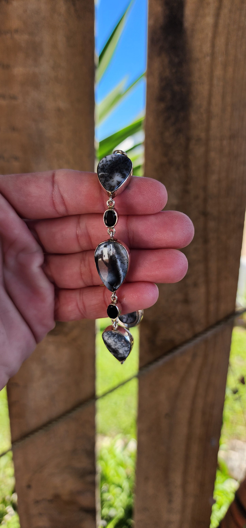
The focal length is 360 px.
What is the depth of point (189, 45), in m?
0.211
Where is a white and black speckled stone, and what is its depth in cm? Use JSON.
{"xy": [111, 263], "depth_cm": 18.5}
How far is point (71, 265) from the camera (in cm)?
21.8
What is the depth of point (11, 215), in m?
0.198
